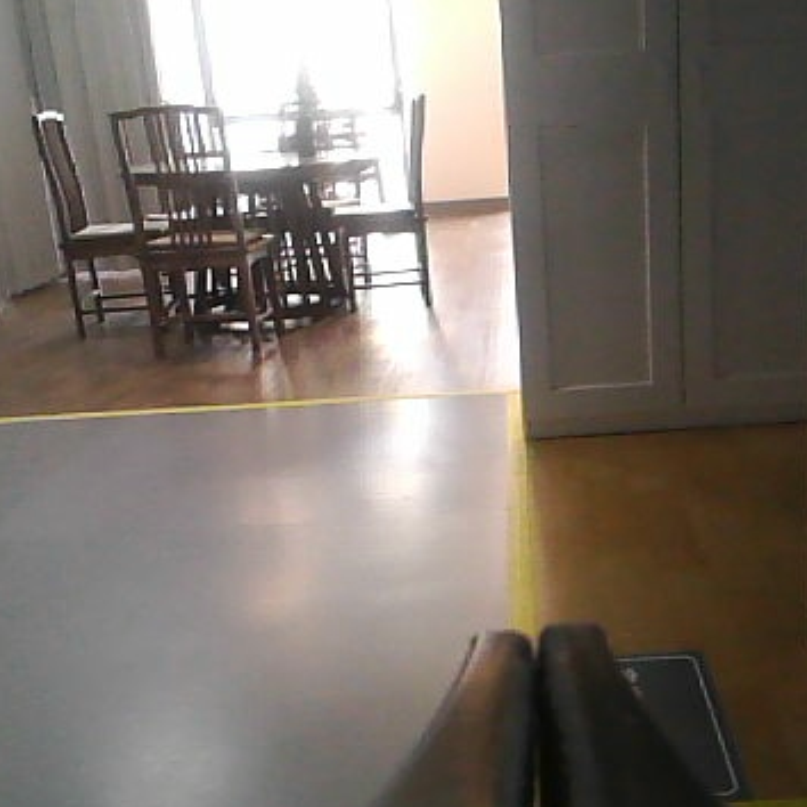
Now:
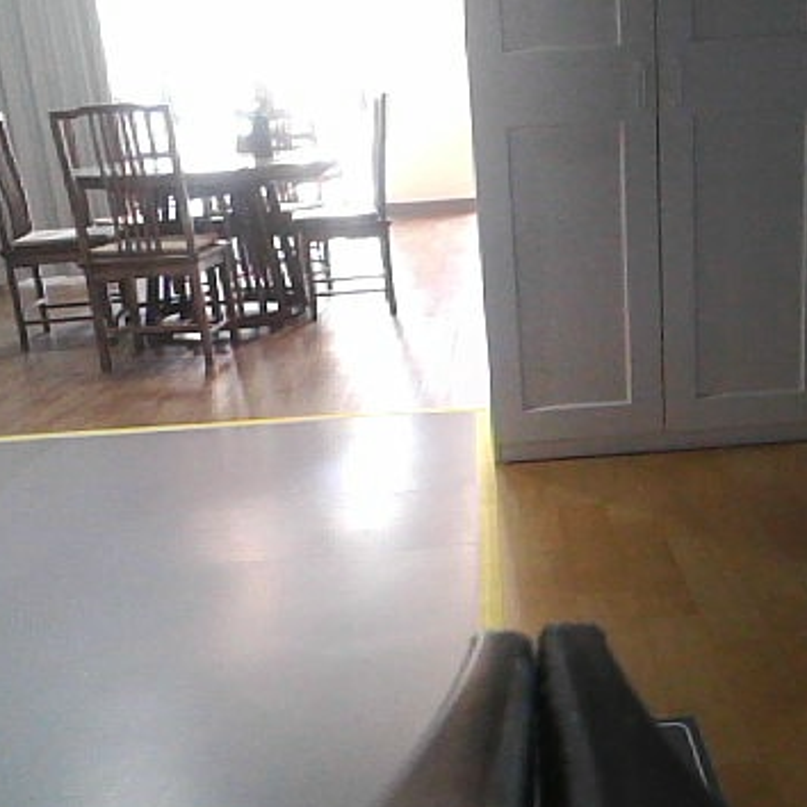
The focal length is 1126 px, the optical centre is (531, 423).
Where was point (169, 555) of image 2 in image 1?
[228, 516]
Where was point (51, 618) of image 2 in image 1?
[125, 569]
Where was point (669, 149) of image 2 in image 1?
[688, 146]
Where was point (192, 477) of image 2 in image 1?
[245, 450]
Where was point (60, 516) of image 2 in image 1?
[126, 483]
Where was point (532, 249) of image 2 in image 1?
[560, 239]
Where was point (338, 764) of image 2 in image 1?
[386, 687]
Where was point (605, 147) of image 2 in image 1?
[629, 144]
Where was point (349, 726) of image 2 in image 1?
[395, 656]
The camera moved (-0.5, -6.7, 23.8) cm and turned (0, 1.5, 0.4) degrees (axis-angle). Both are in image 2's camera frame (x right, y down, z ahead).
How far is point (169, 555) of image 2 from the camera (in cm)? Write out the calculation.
Same point in image 1: (228, 516)
Lens distortion: small
With the camera's turn undone = (228, 516) rotated by (0, -1.5, -0.4) degrees = (197, 519)
Parallax in y = 519 - 555 = -36 px
Pixels from centre = 519 - 423 = 96 px
Depth = (focal length * move down - pixels from centre * move ahead) / parallax = (1126 * (-6.7) - 96 * 23.8) / (-36) = (-7544.2 - 2284.8) / (-36) = -9829 / (-36) = 273.0 cm
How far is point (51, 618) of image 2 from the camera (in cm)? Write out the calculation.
Same point in image 1: (125, 569)
Lens distortion: small
With the camera's turn undone = (125, 569) rotated by (0, -1.5, -0.4) degrees = (92, 573)
Parallax in y = 573 - 618 = -45 px
Pixels from centre = 573 - 423 = 150 px
Depth = (focal length * move down - pixels from centre * move ahead) / parallax = (1126 * (-6.7) - 150 * 23.8) / (-45) = (-7544.2 - 3570) / (-45) = -11114.2 / (-45) = 247.0 cm
